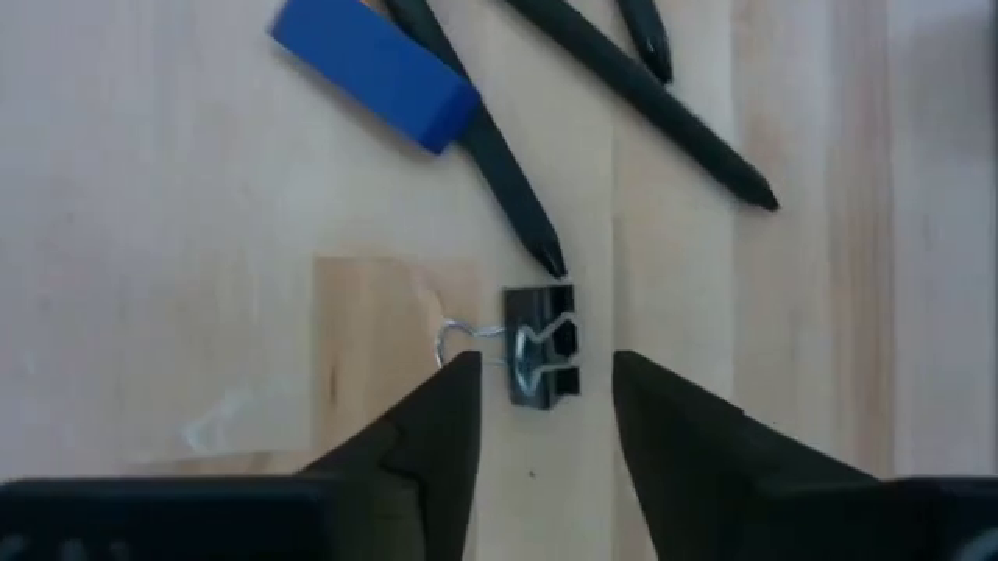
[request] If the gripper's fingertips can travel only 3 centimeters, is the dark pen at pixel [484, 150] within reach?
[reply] nope
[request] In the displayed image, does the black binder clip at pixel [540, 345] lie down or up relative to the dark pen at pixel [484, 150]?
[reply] down
